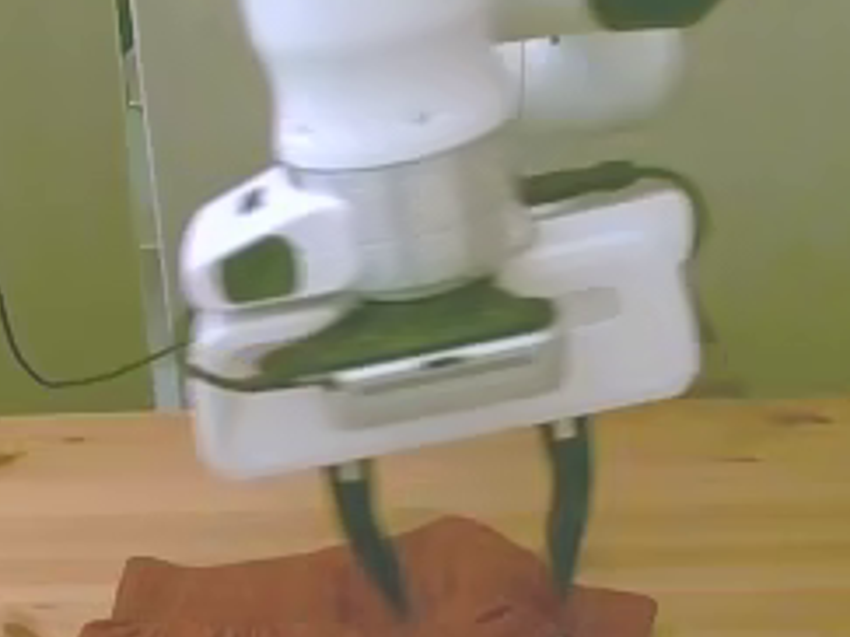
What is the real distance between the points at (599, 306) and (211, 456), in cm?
16.3
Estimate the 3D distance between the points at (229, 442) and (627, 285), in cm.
16.6
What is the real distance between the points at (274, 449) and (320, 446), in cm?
1.8
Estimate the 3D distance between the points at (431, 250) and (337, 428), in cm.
9.1
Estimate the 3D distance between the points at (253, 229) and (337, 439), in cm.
9.6
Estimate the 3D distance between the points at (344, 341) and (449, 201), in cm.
7.6
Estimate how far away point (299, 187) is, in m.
0.489
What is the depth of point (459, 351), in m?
0.535
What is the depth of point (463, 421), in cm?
55.0
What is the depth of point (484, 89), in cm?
48.5
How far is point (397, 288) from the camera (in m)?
0.509
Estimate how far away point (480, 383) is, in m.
0.541
